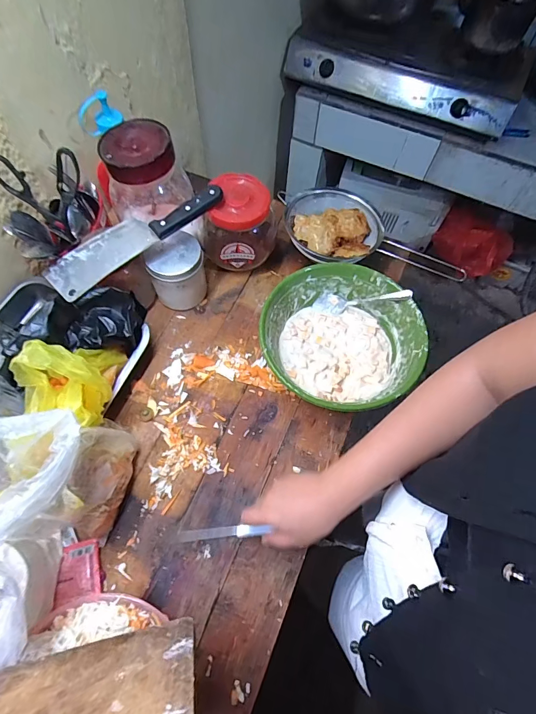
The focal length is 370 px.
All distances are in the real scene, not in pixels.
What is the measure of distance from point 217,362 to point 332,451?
22.5cm

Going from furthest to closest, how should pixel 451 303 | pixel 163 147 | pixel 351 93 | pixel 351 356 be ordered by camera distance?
pixel 451 303 → pixel 351 93 → pixel 351 356 → pixel 163 147

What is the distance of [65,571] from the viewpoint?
0.466m

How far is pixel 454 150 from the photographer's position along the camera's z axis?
3.801 ft

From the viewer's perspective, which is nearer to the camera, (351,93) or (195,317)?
(195,317)

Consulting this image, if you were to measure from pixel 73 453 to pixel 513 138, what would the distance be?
60.25 inches

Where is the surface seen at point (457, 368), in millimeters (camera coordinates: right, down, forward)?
(184, 11, 358)

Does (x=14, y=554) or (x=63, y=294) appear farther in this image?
(x=63, y=294)

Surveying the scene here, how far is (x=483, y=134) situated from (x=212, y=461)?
125.5 cm

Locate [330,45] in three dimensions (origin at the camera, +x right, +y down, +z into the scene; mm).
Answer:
(188, -933, 1105)

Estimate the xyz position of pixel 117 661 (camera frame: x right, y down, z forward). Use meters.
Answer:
(-0.129, 0.262, 0.317)

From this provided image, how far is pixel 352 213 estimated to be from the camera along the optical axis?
66.9cm

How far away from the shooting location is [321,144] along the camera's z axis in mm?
1308

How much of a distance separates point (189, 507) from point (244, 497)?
7.8 centimetres

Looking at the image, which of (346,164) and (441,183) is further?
(346,164)

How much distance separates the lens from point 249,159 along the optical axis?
4.654ft

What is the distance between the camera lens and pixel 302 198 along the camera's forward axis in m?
0.675

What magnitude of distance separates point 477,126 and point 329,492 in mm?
1239

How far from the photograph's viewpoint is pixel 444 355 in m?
1.481

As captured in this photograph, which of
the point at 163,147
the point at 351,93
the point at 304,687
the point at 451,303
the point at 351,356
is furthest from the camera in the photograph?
the point at 451,303

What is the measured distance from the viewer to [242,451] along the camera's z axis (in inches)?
21.47

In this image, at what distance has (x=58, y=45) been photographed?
526 mm

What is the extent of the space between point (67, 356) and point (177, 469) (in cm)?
21.7
